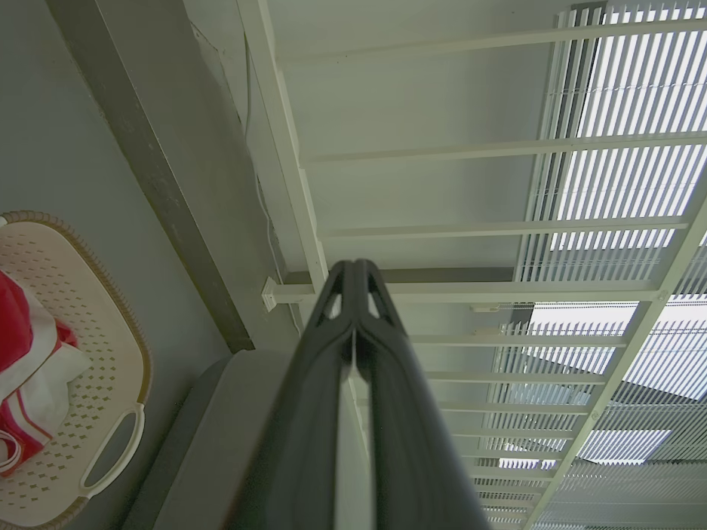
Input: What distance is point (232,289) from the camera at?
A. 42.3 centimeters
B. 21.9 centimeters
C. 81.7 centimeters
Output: C
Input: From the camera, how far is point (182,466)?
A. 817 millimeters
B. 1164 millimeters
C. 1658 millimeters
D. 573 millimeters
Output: D
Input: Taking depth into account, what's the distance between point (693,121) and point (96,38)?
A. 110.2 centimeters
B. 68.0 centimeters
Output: A
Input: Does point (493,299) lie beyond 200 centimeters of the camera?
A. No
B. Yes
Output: A
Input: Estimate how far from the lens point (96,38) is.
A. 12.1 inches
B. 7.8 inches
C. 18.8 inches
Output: C
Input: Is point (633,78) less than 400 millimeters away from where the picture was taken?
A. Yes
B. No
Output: B
